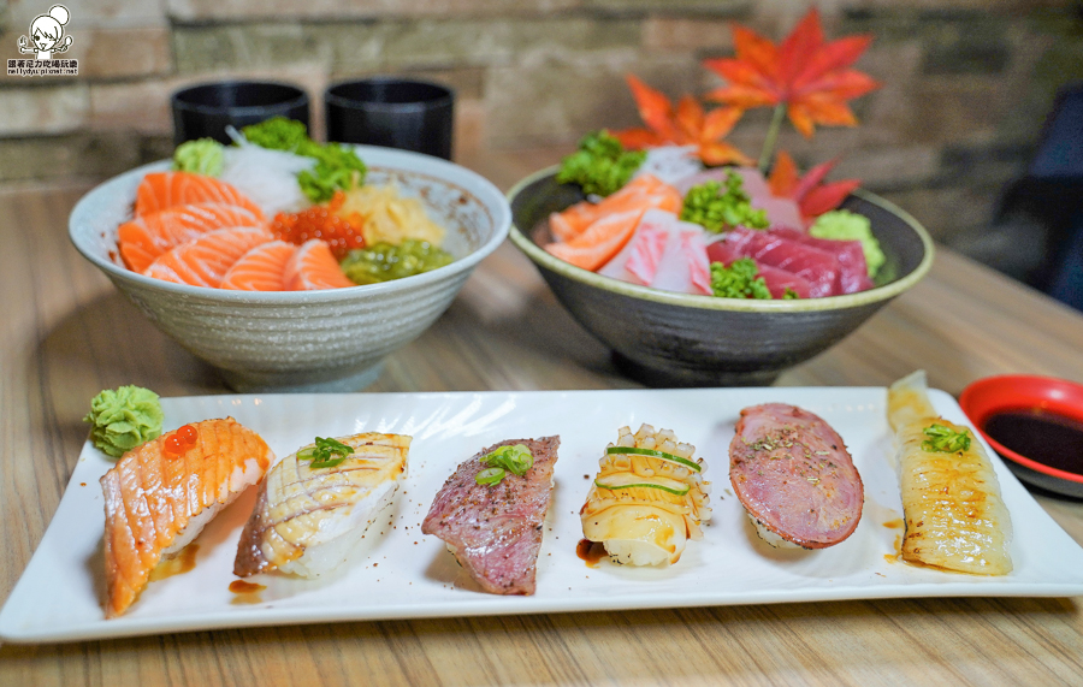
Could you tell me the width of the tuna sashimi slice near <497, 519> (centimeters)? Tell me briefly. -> Measured across, the tuna sashimi slice near <497, 519> comes to 3.3 cm.
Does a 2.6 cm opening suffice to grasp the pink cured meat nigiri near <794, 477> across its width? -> no
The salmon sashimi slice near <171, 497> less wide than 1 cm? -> no
